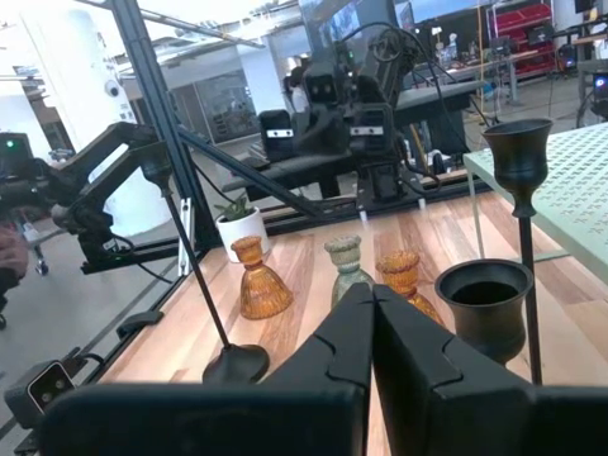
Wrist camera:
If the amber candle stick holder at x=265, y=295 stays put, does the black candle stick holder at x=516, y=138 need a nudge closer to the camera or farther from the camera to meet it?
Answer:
farther
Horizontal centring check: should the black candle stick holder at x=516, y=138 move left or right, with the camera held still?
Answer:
left
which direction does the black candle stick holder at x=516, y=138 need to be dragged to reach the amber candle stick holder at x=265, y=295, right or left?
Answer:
left
